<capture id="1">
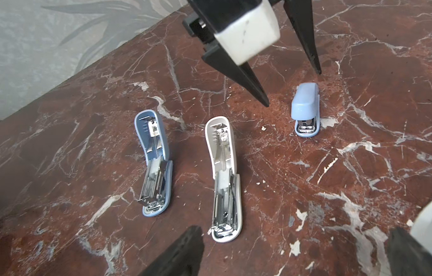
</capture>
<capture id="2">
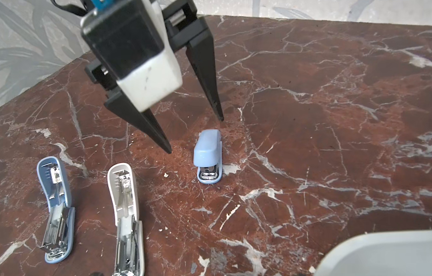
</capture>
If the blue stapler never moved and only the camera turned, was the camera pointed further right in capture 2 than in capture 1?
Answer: yes
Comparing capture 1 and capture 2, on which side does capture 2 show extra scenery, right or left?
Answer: right
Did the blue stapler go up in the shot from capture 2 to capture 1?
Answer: yes
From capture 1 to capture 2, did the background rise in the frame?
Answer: no
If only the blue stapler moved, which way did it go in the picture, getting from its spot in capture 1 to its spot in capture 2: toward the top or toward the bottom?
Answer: toward the bottom
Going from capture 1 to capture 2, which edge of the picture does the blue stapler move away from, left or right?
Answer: right
